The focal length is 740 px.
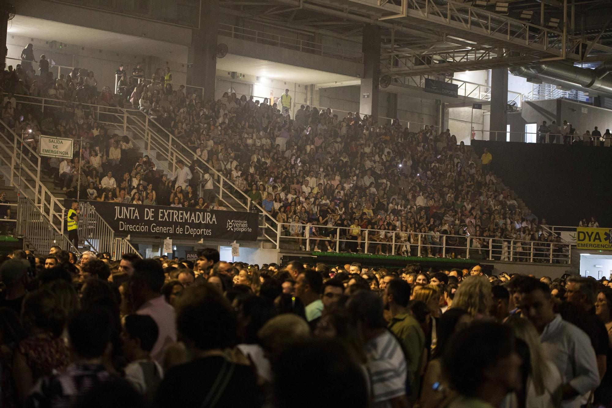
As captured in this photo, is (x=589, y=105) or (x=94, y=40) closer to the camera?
(x=94, y=40)

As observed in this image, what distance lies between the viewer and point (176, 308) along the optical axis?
3.60m

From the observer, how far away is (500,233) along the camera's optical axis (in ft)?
94.9

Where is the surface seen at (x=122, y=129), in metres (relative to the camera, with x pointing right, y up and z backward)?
(-6.18, 2.50, -24.91)

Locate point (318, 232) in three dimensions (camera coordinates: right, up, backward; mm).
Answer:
(397, -911, -23719)

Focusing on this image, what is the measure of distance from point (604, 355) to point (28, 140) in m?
18.5

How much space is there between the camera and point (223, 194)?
24.0m

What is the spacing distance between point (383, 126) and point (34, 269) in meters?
25.7

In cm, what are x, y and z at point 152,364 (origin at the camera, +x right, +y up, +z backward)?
(-82, -86, -395)

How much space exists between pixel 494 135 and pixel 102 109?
23502mm

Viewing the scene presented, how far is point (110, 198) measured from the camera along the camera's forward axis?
776 inches

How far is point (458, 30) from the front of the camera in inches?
1053

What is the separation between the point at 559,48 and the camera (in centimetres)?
3516

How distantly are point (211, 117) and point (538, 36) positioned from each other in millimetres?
12929

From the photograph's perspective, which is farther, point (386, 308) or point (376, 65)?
point (376, 65)

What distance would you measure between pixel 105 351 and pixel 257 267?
9051mm

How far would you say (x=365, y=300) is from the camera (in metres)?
4.35

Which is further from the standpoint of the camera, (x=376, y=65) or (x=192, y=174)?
(x=376, y=65)

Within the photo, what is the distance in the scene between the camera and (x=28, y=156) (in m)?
20.7

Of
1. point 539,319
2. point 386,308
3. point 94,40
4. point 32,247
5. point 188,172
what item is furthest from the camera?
point 94,40

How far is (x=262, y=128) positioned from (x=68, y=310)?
79.4ft

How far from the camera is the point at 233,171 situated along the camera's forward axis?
24.5m

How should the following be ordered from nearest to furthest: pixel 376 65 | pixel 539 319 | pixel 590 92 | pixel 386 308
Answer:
pixel 539 319 → pixel 386 308 → pixel 376 65 → pixel 590 92
